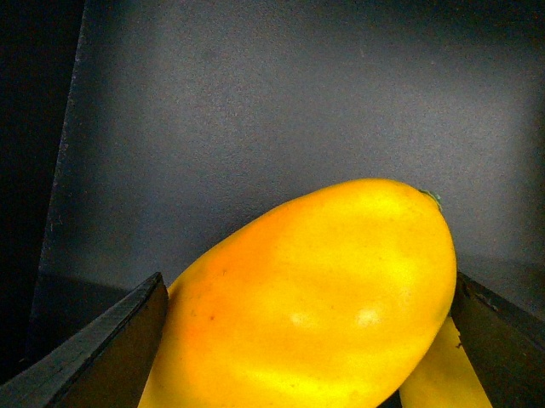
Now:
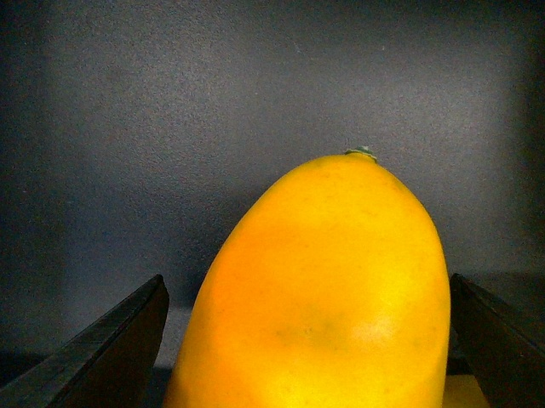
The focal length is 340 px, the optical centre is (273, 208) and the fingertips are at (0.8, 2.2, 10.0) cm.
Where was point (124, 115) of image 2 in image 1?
[211, 89]
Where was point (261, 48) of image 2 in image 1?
[332, 49]
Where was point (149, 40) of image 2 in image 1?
[241, 31]
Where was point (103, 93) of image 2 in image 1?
[196, 70]
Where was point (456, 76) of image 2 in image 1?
[490, 92]
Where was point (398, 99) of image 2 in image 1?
[439, 105]
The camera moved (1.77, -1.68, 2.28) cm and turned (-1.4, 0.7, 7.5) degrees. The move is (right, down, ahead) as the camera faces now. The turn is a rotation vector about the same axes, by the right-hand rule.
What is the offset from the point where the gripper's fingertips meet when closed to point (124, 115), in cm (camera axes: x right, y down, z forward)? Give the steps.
Match in image 1: (211, 89)
Lens distortion: small
With the camera's turn undone = (211, 89) rotated by (1.4, -0.7, -7.5) degrees = (190, 89)
Parallax in x = 190 - 124 = 66 px
Pixels from centre = 190 - 273 = -83 px
Depth = (focal length · move right - pixels from centre · move ahead) / parallax = (340 · 1.77 - (-83) · 2.28) / 66 = (601.8 - (-189.24)) / 66 = 791.04 / 66 = 12.0 cm
Right of the camera = (x - centre x) · depth / focal length = (124 - 273) · 12.0 / 340 = -5.3 cm
Down from the camera = (y - centre y) · depth / focal length = (115 - 208) · 12.0 / 340 = -3.3 cm
From the fingertips = (right, down, depth) - fingertips = (-5.3, -3.3, 12.0) - (0.8, 2.2, 10.0) = (-6.1, -5.5, 2.0) cm
Between the fingers? no
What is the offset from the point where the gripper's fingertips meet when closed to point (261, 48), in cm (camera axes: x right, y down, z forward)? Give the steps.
Match in image 1: (332, 49)
Lens distortion: small
With the camera's turn undone = (332, 49) rotated by (1.4, -0.7, -7.5) degrees = (306, 33)
Parallax in x = 306 - 261 = 45 px
Pixels from centre = 306 - 273 = 33 px
Depth = (focal length · move right - pixels from centre · move ahead) / parallax = (340 · 1.77 - 33 · 2.28) / 45 = (601.8 - 75.24) / 45 = 526.56 / 45 = 11.7 cm
Right of the camera = (x - centre x) · depth / focal length = (261 - 273) · 11.7 / 340 = -0.4 cm
Down from the camera = (y - centre y) · depth / focal length = (48 - 208) · 11.7 / 340 = -5.5 cm
From the fingertips = (right, down, depth) - fingertips = (-0.4, -5.5, 11.7) - (0.8, 2.2, 10.0) = (-1.2, -7.7, 1.7) cm
Between the fingers? no
